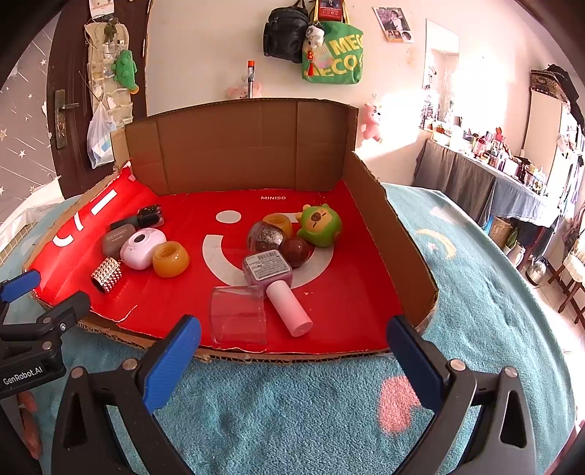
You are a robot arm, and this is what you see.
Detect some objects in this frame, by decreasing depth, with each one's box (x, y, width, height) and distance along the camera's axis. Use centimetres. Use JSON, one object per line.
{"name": "pink plush toy", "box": [361, 103, 21, 40], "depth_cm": 104.0}
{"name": "pink plush toy", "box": [226, 81, 36, 18], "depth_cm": 97.6}
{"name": "red cardboard box", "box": [25, 99, 413, 262], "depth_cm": 30.6}
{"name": "yellow ring", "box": [263, 213, 30, 25], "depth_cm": 23.5}
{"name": "green bear toy", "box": [296, 204, 46, 43], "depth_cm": 21.2}
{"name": "brown round ball", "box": [279, 237, 31, 31], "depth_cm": 19.4}
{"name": "pink toy camera", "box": [120, 228, 47, 42], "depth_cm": 17.6}
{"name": "yellow ring", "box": [152, 241, 38, 37], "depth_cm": 17.6}
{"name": "pink nail polish bottle", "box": [243, 250, 70, 87], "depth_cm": 17.3}
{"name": "clear plastic box", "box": [210, 286, 57, 58], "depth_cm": 14.6}

